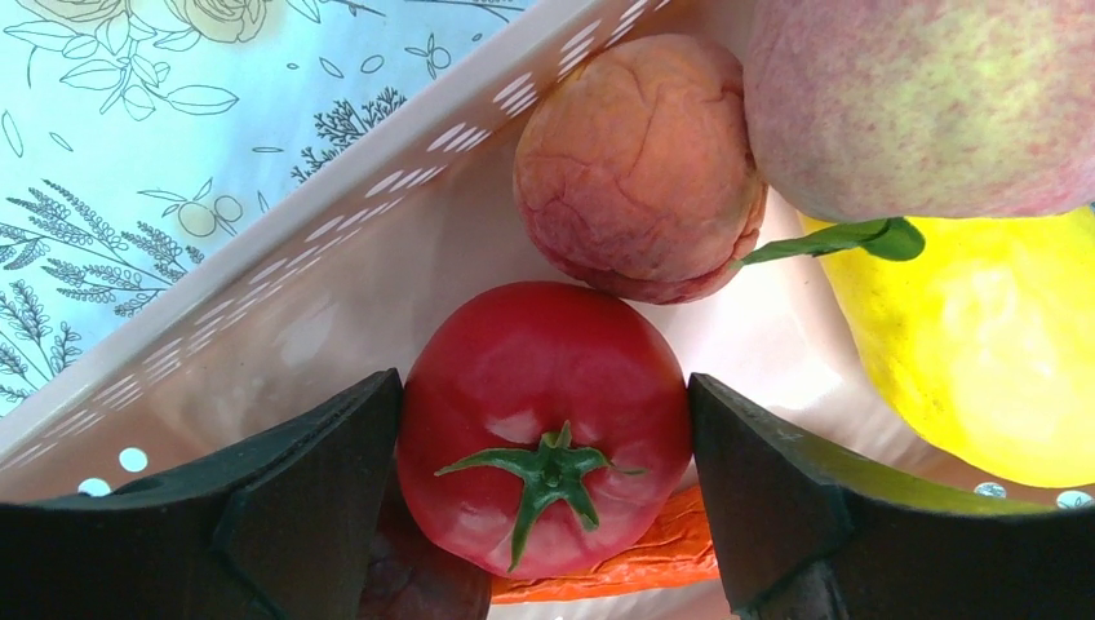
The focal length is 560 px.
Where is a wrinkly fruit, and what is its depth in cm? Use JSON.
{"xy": [638, 169], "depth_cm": 11.1}
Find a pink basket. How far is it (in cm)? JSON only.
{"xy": [323, 324], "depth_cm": 18.4}
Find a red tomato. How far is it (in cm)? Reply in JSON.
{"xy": [542, 441], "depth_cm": 11.9}
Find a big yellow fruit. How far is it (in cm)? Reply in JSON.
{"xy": [983, 350], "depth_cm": 13.9}
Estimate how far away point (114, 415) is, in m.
0.171
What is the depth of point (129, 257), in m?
0.177
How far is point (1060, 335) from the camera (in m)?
0.133
